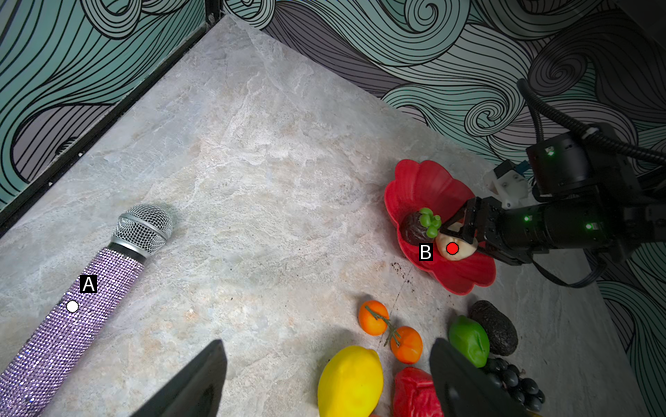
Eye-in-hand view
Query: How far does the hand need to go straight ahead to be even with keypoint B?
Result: 27.4 centimeters.
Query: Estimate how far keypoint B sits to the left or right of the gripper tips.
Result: Right 22.0 centimeters.
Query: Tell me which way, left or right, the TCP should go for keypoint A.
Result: Left.
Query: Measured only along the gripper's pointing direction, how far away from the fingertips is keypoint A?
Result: 9.0 centimeters.
